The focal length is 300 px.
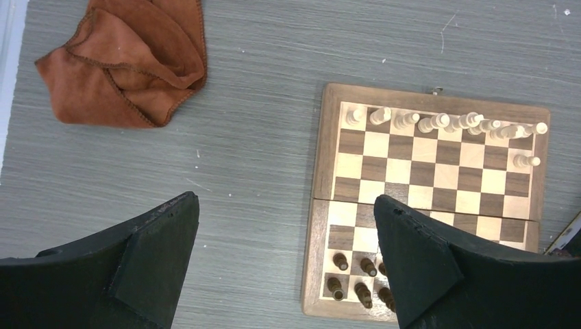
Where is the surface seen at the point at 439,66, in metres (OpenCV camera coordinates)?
(0.200, -0.134, 0.394)

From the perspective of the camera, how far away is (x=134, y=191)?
0.379 m

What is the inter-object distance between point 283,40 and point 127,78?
19.6cm

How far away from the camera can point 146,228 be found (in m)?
0.096

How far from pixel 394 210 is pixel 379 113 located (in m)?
0.242

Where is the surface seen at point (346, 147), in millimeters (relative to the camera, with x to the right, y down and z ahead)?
(68, -24, 363)

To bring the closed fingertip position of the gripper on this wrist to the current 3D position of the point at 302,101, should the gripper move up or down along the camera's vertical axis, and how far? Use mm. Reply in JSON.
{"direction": "up", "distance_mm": 102}

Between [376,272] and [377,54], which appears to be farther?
[377,54]

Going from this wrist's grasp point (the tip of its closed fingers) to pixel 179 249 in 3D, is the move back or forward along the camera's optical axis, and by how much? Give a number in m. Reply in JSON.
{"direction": "back", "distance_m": 0.026}

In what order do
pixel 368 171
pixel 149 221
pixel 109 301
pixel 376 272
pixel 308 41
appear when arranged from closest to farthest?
pixel 109 301 < pixel 149 221 < pixel 376 272 < pixel 368 171 < pixel 308 41

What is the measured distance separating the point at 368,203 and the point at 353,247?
57 millimetres

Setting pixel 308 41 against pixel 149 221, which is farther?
pixel 308 41

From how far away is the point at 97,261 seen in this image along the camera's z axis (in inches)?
2.82

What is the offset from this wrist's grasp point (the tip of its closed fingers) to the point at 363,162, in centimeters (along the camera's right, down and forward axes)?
(9.2, -2.2, 21.4)

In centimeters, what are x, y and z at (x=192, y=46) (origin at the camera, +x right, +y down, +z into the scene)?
(-12.2, -15.0, 36.8)

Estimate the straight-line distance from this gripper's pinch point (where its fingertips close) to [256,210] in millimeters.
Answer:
241

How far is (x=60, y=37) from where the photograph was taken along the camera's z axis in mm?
379

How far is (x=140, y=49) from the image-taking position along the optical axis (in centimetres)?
31.4

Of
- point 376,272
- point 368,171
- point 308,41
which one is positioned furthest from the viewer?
point 308,41

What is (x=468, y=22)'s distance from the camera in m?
0.397

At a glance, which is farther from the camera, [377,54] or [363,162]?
[377,54]

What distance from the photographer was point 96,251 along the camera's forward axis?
0.243 ft

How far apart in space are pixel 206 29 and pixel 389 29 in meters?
0.242

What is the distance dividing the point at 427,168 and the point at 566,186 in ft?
0.684

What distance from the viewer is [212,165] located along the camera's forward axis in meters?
0.383

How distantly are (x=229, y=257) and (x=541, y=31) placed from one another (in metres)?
0.517

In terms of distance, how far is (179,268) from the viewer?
0.403 ft
